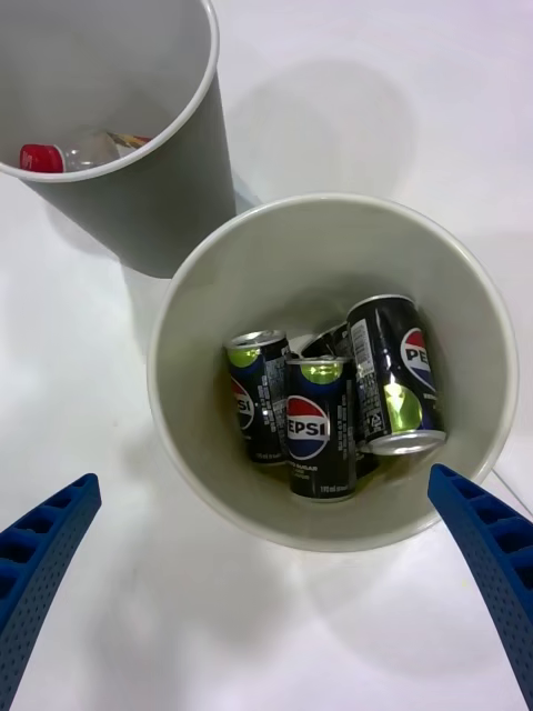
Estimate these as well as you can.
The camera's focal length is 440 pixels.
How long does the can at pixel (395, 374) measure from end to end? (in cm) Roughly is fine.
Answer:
Around 11 centimeters.
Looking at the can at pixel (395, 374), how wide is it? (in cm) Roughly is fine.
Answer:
Around 5 centimeters.
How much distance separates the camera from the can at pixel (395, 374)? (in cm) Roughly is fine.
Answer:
Around 29 centimeters.
